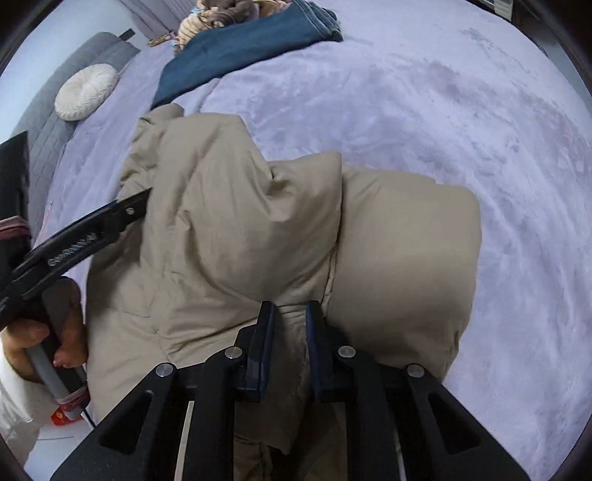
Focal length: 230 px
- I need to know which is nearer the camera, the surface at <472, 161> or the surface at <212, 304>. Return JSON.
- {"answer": "surface at <212, 304>"}
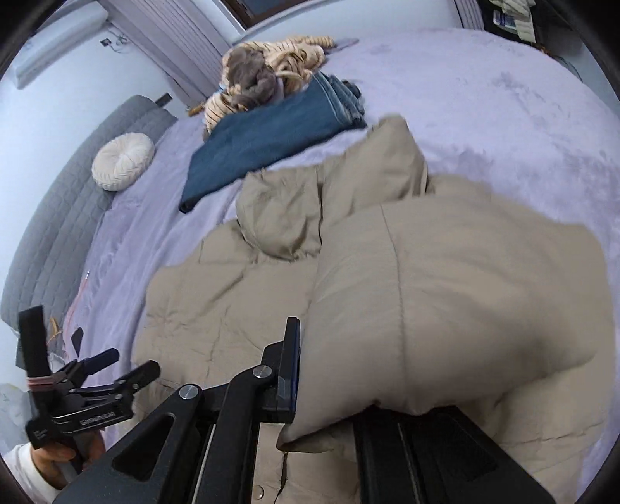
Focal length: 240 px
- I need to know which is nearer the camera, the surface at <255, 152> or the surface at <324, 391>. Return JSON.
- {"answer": "surface at <324, 391>"}
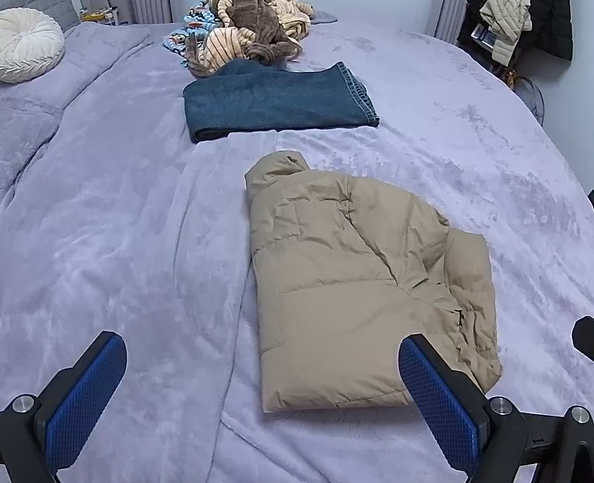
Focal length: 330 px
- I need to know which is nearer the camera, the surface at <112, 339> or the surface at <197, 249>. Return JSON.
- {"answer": "surface at <112, 339>"}
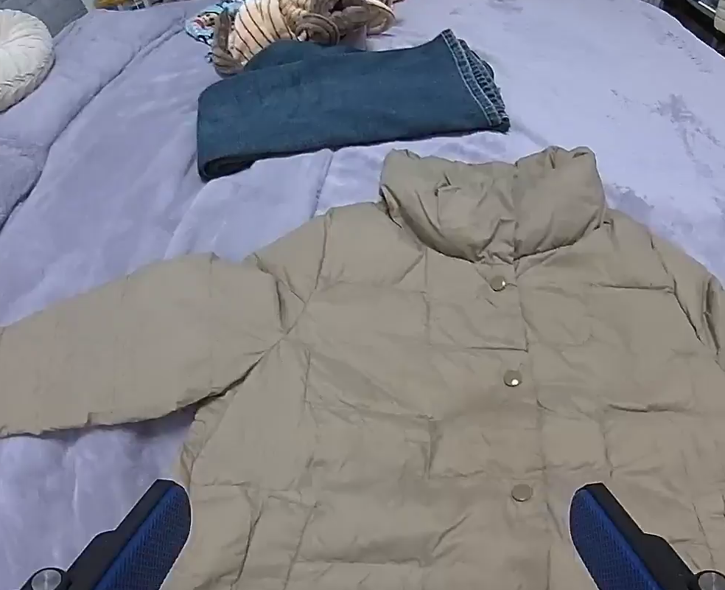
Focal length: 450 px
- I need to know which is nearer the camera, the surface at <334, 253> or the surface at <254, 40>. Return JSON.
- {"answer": "surface at <334, 253>"}
